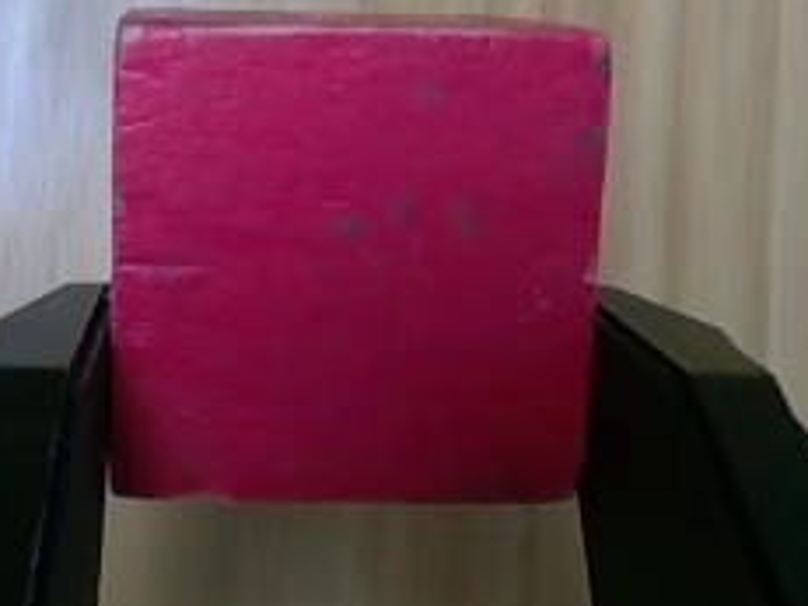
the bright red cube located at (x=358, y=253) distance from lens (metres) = 0.11
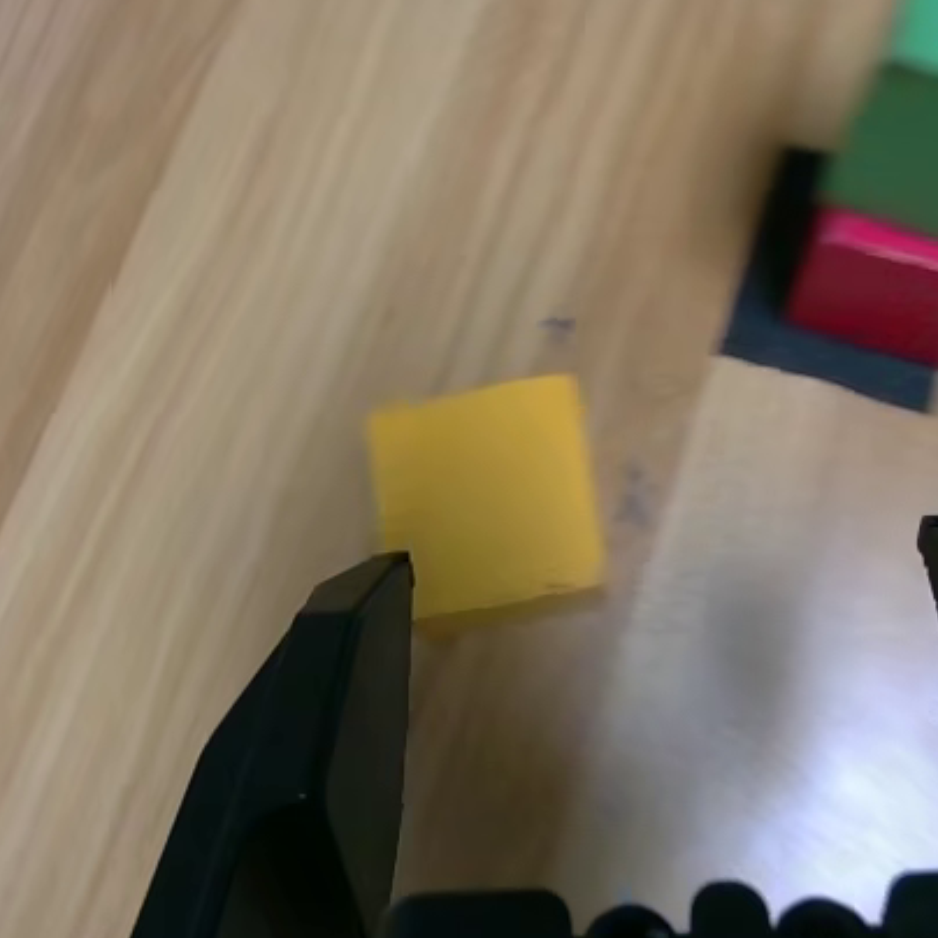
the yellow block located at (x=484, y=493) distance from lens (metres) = 0.16
